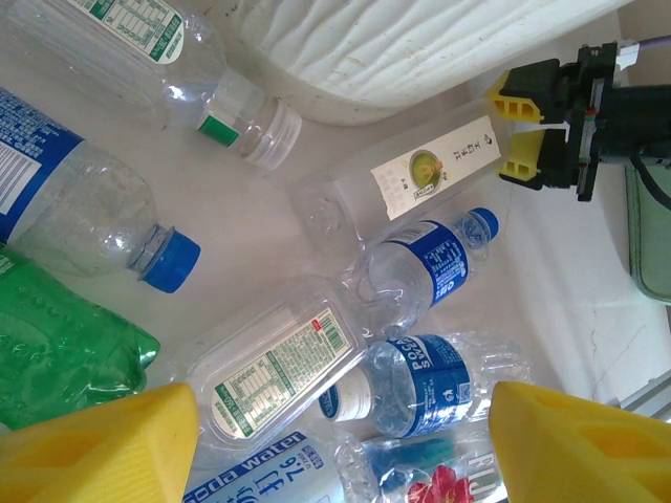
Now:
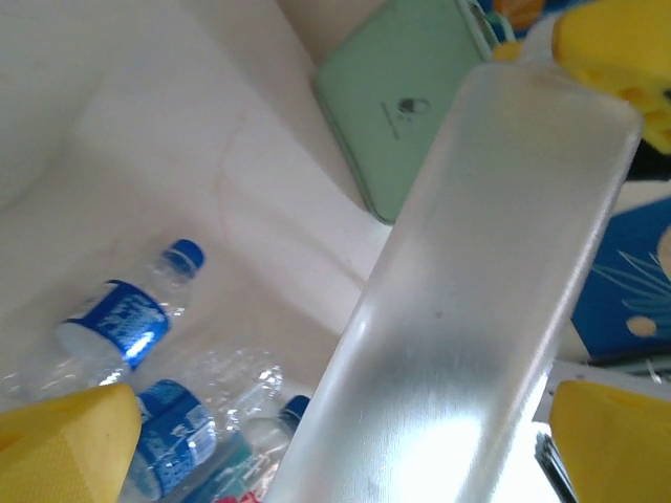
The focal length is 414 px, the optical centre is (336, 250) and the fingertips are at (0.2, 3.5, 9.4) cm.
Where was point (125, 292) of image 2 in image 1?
[446, 237]
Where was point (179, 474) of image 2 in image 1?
[428, 427]
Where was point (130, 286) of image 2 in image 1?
[450, 233]
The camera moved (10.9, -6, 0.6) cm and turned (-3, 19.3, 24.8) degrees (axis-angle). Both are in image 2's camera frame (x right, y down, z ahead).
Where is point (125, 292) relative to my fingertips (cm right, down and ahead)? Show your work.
Same point in image 1: (446, 237)
Lens distortion: small
Corrected for the turn = (446, 237) rotated by (3, -19.3, -24.8) degrees = (289, 202)
Parallax in x = 289 - 125 = 164 px
Pixels from centre = 289 - 336 = -47 px
Depth = (focal length * move right - pixels from centre * move ahead) / parallax = (414 * 10.9 - (-47) * 0.6) / 164 = (4512.6 - (-28.2)) / 164 = 4540.8 / 164 = 27.7 cm
Right of the camera ≈ -14.3 cm
Down from the camera ≈ 2.8 cm
Offset = (right, down, depth) - fingertips = (-14.3, 2.8, 27.7) - (0.2, 3.5, 9.4) = (-14.5, -0.7, 18.3) cm
Would the fingertips close on that exact spot? no
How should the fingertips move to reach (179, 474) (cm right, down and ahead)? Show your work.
Same point in image 1: (428, 427)
Lens distortion: small
Corrected for the turn = (428, 427) rotated by (3, -19.3, -24.8) degrees = (348, 373)
Parallax in x = 348 - 179 = 169 px
Pixels from centre = 348 - 336 = 12 px
Depth = (focal length * move right - pixels from centre * move ahead) / parallax = (414 * 10.9 - 12 * 0.6) / 169 = (4512.6 - 7.2) / 169 = 4505.4 / 169 = 26.7 cm
Right of the camera ≈ -10.2 cm
Down from the camera ≈ 14.6 cm
Offset = (right, down, depth) - fingertips = (-10.2, 14.6, 26.7) - (0.2, 3.5, 9.4) = (-10.4, 11.1, 17.3) cm
Would the fingertips close on that exact spot? no
